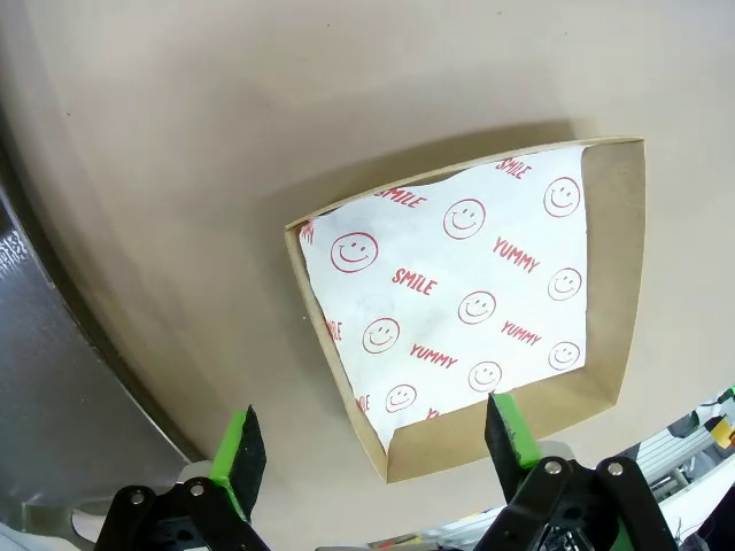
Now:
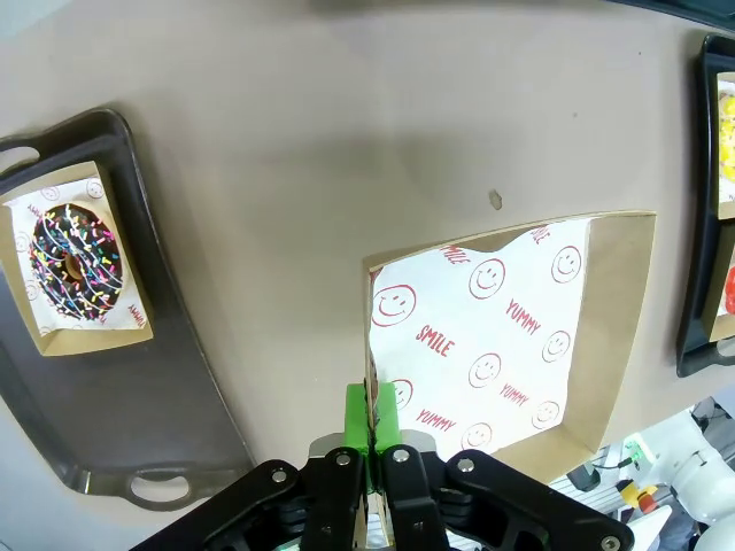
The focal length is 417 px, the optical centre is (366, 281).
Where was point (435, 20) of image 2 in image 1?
out of view
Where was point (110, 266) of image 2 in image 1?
out of view
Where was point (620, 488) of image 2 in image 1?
[710, 427]
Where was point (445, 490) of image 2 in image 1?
on the gripper
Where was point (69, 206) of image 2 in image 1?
out of view
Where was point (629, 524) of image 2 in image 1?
[716, 467]
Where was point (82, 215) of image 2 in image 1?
out of view
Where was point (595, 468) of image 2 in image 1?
[694, 408]
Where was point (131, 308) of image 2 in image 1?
out of view
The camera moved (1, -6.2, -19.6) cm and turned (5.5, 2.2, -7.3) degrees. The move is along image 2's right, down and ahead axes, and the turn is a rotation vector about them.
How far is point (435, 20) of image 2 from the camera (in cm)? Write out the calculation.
Same point in image 1: out of view, so can't triangulate
Estimated depth ≈ 25.4 cm
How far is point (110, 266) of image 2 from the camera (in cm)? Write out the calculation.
Same point in image 1: out of view, so can't triangulate
Estimated depth ≈ 26.3 cm
